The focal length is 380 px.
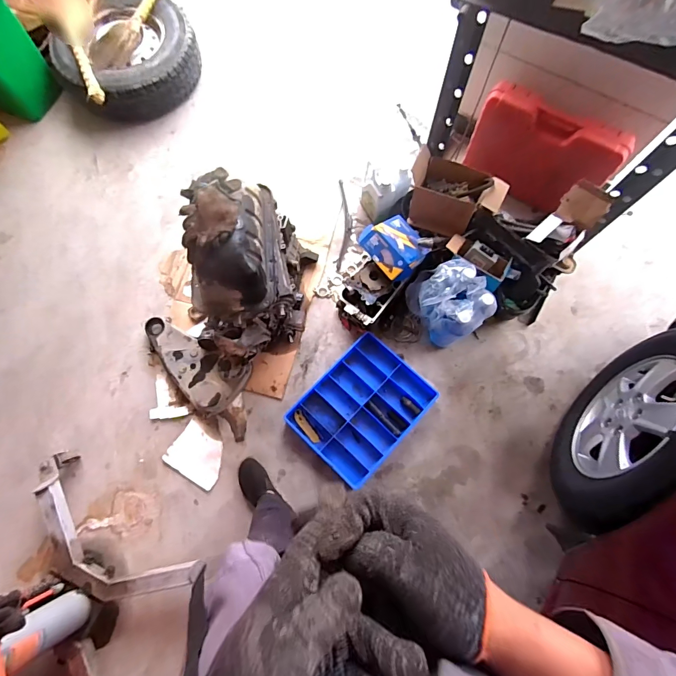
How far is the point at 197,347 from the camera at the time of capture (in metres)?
1.39

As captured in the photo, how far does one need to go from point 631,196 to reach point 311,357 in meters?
1.14

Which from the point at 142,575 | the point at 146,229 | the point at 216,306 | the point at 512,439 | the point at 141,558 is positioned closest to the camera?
the point at 216,306

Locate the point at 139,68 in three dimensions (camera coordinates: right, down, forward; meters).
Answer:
(-0.860, -1.166, 1.646)

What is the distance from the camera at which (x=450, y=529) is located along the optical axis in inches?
48.48

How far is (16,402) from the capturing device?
56.16 inches

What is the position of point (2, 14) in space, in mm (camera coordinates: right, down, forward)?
(-1312, -1267, 1489)

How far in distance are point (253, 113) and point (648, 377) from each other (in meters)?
1.87

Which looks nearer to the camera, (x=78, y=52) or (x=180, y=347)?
(x=180, y=347)

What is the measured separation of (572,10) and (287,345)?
3.819 feet

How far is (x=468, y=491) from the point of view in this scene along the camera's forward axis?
132.8cm

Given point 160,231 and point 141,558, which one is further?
point 160,231

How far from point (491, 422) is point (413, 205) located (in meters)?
0.85

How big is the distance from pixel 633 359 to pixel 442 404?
64.5cm

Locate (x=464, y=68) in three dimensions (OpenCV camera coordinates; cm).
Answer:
(37.2, -79.2, 111.6)

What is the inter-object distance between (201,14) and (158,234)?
1125 millimetres

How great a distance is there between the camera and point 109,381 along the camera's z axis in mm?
1419

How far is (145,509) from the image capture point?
129.9 centimetres

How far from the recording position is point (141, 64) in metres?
1.66

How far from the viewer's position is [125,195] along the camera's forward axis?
1665 millimetres

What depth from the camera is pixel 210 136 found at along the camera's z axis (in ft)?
5.73

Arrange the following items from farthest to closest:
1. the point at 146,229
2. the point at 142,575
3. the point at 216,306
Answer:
the point at 146,229 → the point at 142,575 → the point at 216,306

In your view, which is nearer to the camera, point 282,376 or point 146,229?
point 282,376
